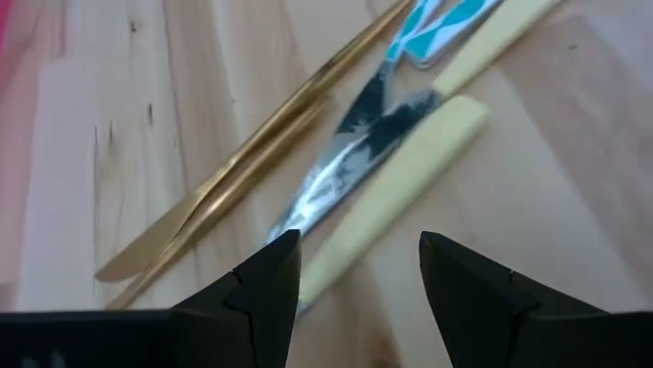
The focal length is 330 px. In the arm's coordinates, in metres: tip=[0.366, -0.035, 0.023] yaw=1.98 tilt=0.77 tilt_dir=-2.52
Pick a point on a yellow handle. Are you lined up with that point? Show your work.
Yellow handle: pixel (439, 139)
Spot straight below the gripper: (369, 259)
Gap right in the image ≈ 0.032 m
Gap up in the image ≈ 0.043 m
Image right, in the arm's axes = (cos(yaw), sin(yaw)) = (cos(1.98), sin(1.98)) = (-0.398, 0.917)
Image up, in the arm's axes = (-sin(yaw), cos(yaw)) = (-0.917, -0.398)
Move = gap right × image right + gap up × image up = 0.032 × (-0.398, 0.917) + 0.043 × (-0.917, -0.398) = (-0.052, 0.012) m
Target = tip + move = (0.366, -0.035) + (-0.052, 0.012) = (0.314, -0.023) m
Distance to move = √((-0.052)² + 0.012²) = 0.053 m
Lined up (within 0.02 m)? 0.053 ≥ 0.02, so no
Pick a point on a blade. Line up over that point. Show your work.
Blade: pixel (350, 159)
Spot straight below the gripper: (369, 259)
Gap right in the image ≈ -0.005 m
Gap up in the image ≈ 0.044 m
Image right, in the arm's axes = (cos(yaw), sin(yaw)) = (cos(1.98), sin(1.98)) = (-0.398, 0.917)
Image up, in the arm's axes = (-sin(yaw), cos(yaw)) = (-0.917, -0.398)
Move = gap right × image right + gap up × image up = -0.005 × (-0.398, 0.917) + 0.044 × (-0.917, -0.398) = (-0.038, -0.022) m
Target = tip + move = (0.366, -0.035) + (-0.038, -0.022) = (0.328, -0.057) m
Distance to move = √((-0.038)² + (-0.022)²) = 0.044 m
Lined up to begin with (within 0.02 m)? 0.044 ≥ 0.02, so no
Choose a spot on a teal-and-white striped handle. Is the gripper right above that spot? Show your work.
Teal-and-white striped handle: pixel (427, 45)
Spot straight below the gripper: (369, 259)
Gap right in the image ≈ 0.034 m
Gap up in the image ≈ 0.099 m
Image right, in the arm's axes = (cos(yaw), sin(yaw)) = (cos(1.98), sin(1.98)) = (-0.398, 0.917)
Image up, in the arm's axes = (-sin(yaw), cos(yaw)) = (-0.917, -0.398)
Move = gap right × image right + gap up × image up = 0.034 × (-0.398, 0.917) + 0.099 × (-0.917, -0.398) = (-0.104, -0.008) m
Target = tip + move = (0.366, -0.035) + (-0.104, -0.008) = (0.262, -0.043) m
Distance to move = √((-0.104)² + (-0.008)²) = 0.104 m
Lined up (within 0.02 m)? 0.104 ≥ 0.02, so no
